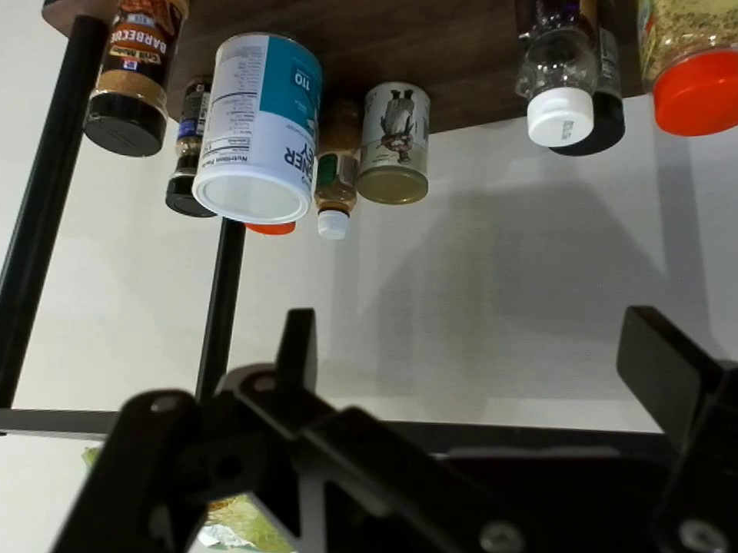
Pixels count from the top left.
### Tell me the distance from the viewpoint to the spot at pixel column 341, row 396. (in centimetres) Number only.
70.0

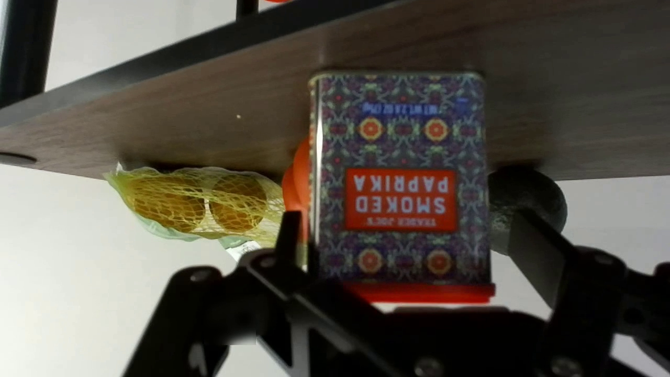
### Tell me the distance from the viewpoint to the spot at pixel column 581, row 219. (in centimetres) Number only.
42.3

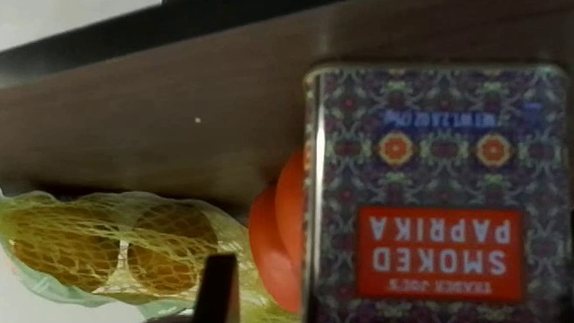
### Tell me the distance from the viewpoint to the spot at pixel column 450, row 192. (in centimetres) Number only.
14.3

